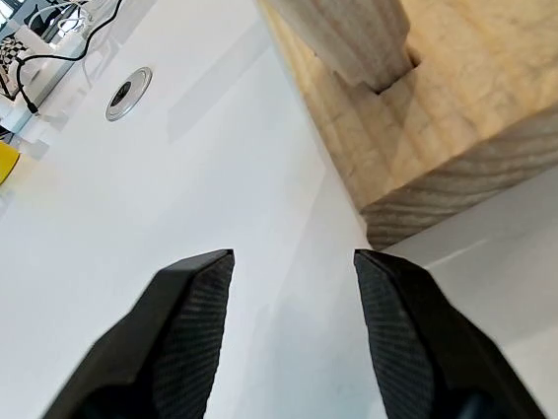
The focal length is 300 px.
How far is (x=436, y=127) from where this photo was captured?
0.087 metres

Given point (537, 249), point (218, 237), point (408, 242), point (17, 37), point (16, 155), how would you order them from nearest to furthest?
point (537, 249) < point (408, 242) < point (218, 237) < point (16, 155) < point (17, 37)

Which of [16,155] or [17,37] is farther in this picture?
[17,37]

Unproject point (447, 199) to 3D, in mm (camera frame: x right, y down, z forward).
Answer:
(51, -3, 90)

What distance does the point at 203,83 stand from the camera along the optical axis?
0.238m

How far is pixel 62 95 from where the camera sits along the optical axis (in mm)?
556

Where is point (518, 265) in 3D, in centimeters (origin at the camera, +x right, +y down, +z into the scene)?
(6.4, 1.5, 7.6)

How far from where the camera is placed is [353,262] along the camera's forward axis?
0.326 feet

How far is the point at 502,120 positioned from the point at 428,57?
3.4 cm

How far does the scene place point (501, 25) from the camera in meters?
0.090

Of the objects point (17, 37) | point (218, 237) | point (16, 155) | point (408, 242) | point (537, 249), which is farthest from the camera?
point (17, 37)

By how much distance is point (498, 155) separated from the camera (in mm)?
82

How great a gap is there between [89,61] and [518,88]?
66.5 centimetres

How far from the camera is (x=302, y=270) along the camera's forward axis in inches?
4.40

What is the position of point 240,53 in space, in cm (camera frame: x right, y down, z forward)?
(-2.7, -11.0, 22.7)

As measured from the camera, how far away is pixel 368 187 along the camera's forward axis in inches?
3.58

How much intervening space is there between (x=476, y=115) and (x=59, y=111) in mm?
587

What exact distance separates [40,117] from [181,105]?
1.572ft

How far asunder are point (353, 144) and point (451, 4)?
0.188 feet

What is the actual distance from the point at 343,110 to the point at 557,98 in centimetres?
5.8

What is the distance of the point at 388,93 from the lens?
101 mm

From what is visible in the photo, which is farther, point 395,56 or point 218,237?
point 218,237

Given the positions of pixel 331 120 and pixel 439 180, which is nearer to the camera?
pixel 439 180
